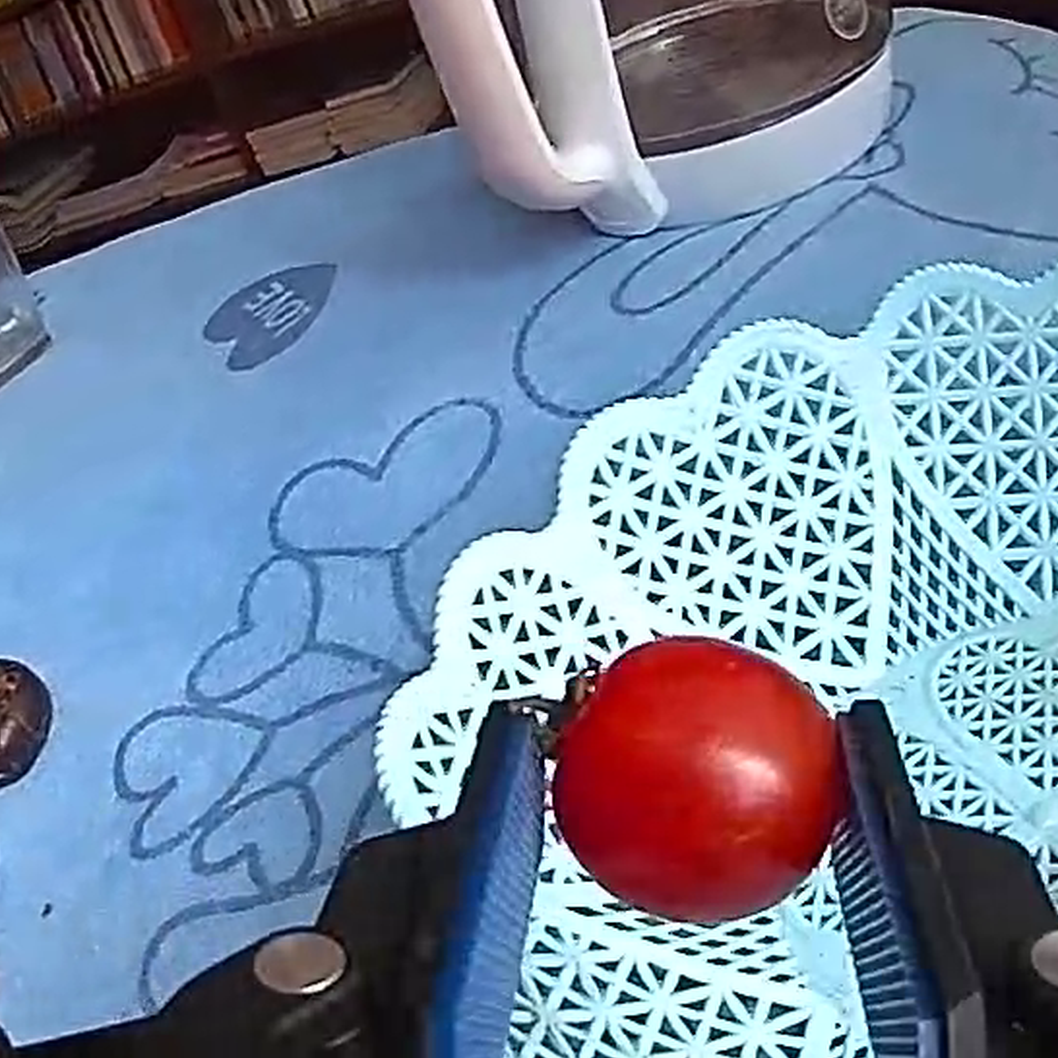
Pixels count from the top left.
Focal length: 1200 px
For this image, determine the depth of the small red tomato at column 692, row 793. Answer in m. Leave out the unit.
0.106
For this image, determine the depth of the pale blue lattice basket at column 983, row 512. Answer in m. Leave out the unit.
0.257
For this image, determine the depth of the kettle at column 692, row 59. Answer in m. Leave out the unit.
0.408
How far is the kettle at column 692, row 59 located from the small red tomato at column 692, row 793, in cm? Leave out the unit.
34.5
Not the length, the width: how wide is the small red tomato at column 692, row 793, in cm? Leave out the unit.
2.8
